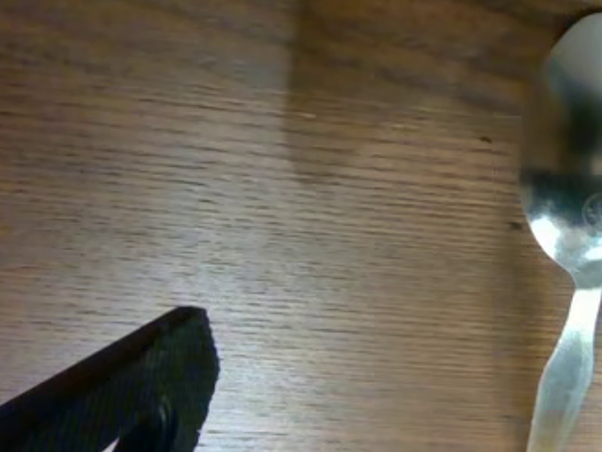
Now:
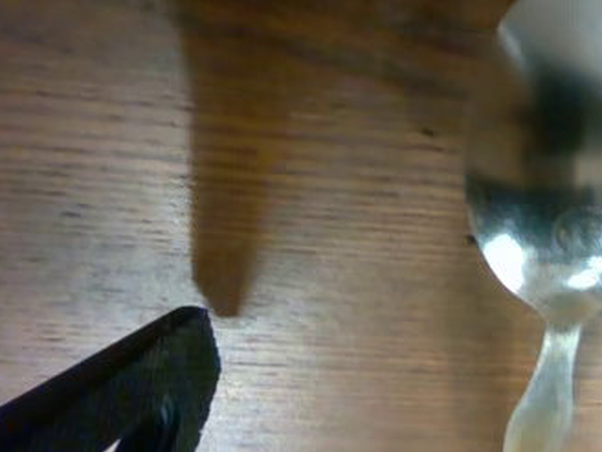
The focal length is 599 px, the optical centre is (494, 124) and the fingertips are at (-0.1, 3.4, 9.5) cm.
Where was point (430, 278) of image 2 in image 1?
[480, 257]
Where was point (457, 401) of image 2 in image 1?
[497, 367]
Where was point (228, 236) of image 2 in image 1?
[322, 219]
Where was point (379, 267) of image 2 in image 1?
[439, 247]
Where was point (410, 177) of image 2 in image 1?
[471, 174]
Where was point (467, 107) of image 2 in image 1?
[519, 120]
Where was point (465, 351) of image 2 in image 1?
[505, 321]
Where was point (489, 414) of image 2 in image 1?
[521, 380]
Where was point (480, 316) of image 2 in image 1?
[518, 291]
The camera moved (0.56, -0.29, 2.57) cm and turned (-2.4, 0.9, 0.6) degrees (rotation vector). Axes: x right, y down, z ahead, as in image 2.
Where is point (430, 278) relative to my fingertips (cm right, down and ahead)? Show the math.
Same point in image 1: (480, 257)
Lens distortion: small
Without the rotation = (480, 257) rotated by (2.4, -0.9, -0.6) degrees = (472, 231)
Shift in y = 231 - 278 = -47 px
Pixels from centre = 231 - 124 = 107 px
Depth = (focal length * move down - pixels from centre * move ahead) / shift = (599 * (-0.29) - 107 * 2.57) / (-47) = (-173.71 - 274.99) / (-47) = -448.7 / (-47) = 9.5 cm
Right of the camera = (x - centre x) * depth / focal length = (430 - 494) * 9.5 / 599 = -1.0 cm
Down from the camera = (y - centre y) * depth / focal length = (278 - 124) * 9.5 / 599 = 2.4 cm
From the fingertips = (right, down, depth) - fingertips = (-1.0, 2.4, 9.5) - (-0.1, 3.4, 9.5) = (-0.9, -1.0, 0.0) cm
If I closed now, would that point be between the fingertips? yes
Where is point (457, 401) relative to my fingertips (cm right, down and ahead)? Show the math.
Same point in image 1: (497, 367)
Lens distortion: small
Without the rotation = (497, 367) rotated by (2.4, -0.9, -0.6) degrees = (490, 338)
Shift in y = 338 - 401 = -63 px
Pixels from centre = 338 - 124 = 214 px
Depth = (focal length * move down - pixels from centre * move ahead) / shift = (599 * (-0.29) - 214 * 2.57) / (-63) = (-173.71 - 549.98) / (-63) = -723.69 / (-63) = 11.5 cm
Right of the camera = (x - centre x) * depth / focal length = (457 - 494) * 11.5 / 599 = -0.7 cm
Down from the camera = (y - centre y) * depth / focal length = (401 - 124) * 11.5 / 599 = 5.3 cm
From the fingertips = (right, down, depth) - fingertips = (-0.7, 5.3, 11.5) - (-0.1, 3.4, 9.5) = (-0.6, 1.9, 2.0) cm
If I closed now, would that point be between the fingertips? no
